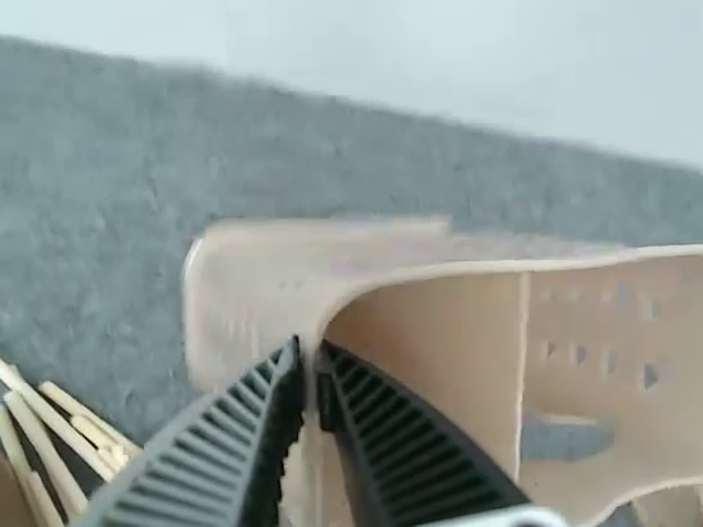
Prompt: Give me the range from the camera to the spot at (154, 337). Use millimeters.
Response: ~276 millimeters

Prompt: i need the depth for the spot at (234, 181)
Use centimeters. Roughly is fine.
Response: ~33 centimeters

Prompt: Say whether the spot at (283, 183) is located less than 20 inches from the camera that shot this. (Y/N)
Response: Y

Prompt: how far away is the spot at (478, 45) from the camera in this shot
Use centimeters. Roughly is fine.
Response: ~38 centimeters

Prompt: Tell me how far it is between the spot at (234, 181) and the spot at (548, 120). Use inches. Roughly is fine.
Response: ~9 inches

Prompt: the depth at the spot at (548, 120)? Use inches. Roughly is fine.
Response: ~17 inches

